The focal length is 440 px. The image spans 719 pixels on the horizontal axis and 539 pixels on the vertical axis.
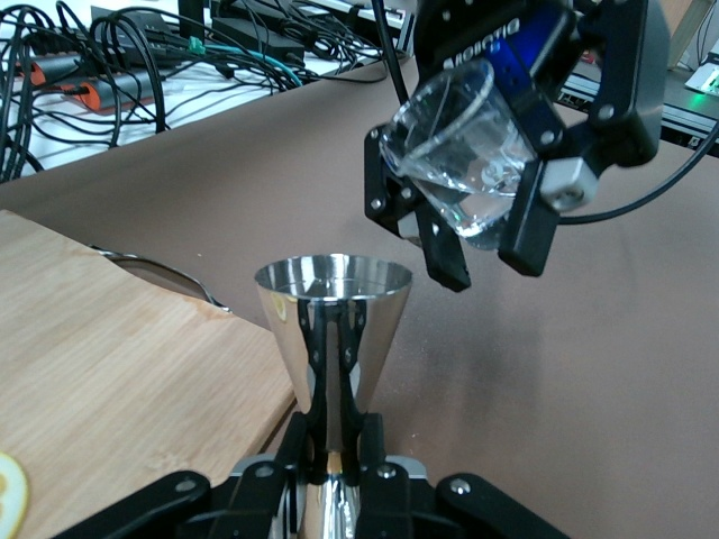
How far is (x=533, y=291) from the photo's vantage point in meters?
0.39

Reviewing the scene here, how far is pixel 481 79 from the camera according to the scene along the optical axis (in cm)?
17.4

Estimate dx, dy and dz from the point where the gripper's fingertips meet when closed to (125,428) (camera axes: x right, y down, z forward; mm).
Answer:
(-98, 8, 32)

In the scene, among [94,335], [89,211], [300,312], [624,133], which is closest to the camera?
[300,312]

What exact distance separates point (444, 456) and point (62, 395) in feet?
0.64

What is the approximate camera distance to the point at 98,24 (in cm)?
48.8

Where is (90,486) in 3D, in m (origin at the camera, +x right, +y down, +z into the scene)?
(-0.111, 0.086, 0.175)

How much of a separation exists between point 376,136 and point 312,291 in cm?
13.5

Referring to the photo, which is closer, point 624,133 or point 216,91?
point 624,133

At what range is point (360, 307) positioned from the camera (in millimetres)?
105

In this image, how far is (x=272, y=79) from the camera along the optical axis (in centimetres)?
73.2

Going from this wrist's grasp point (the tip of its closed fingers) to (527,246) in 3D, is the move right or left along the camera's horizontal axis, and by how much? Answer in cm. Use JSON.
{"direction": "right", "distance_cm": 7.7}

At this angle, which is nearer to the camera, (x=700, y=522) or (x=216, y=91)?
(x=700, y=522)

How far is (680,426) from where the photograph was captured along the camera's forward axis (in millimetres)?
298

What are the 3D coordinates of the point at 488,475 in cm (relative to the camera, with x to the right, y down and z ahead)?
(6.8, 11.0, 23.7)

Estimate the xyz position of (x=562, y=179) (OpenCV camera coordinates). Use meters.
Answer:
(0.081, -0.039, 0.177)

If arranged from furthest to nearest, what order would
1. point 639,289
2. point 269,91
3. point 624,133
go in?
point 269,91, point 639,289, point 624,133

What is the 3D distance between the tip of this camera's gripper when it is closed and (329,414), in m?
0.05

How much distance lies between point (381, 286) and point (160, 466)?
5.15 inches

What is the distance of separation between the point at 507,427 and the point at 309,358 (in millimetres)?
198

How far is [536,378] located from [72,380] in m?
0.28

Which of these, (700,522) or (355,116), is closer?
(700,522)

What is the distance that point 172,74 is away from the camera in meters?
0.58

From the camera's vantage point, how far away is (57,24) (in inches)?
21.25

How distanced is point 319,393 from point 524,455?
0.19 metres

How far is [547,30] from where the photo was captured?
19.5cm

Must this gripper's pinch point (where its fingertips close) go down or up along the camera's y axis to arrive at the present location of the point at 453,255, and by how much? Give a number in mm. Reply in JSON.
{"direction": "up", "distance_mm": 72}
